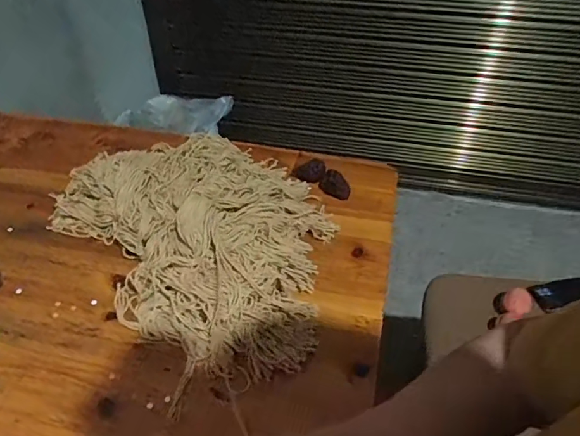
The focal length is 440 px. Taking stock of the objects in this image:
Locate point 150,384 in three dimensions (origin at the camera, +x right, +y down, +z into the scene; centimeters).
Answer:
(-12.4, 14.8, 39.2)

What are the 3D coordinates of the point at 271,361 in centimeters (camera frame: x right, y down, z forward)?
(-1.7, 12.9, 39.5)

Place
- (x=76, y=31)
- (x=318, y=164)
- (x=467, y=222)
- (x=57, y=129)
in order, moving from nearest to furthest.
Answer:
(x=318, y=164)
(x=57, y=129)
(x=76, y=31)
(x=467, y=222)

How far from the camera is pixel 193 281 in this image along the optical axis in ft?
1.401

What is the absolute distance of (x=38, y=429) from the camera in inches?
14.21

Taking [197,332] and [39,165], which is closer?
[197,332]

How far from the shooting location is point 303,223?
51.3cm

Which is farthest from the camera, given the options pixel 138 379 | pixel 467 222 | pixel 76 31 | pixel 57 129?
pixel 467 222

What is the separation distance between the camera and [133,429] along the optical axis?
363 millimetres

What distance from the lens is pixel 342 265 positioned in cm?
49.5

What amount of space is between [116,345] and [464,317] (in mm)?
646

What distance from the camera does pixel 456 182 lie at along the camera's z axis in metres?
1.568

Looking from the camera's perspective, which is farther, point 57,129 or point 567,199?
point 567,199

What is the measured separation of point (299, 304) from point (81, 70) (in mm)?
1182

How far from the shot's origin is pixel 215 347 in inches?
15.76

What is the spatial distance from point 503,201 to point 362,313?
1.237m

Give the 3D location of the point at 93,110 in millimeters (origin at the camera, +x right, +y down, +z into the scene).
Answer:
(-627, -342, 1402)

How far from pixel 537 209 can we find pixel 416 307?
534mm

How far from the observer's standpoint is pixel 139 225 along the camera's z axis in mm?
484

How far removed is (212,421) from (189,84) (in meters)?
1.381

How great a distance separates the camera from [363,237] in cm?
52.2

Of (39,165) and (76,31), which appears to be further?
(76,31)

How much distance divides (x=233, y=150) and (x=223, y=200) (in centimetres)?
15.3
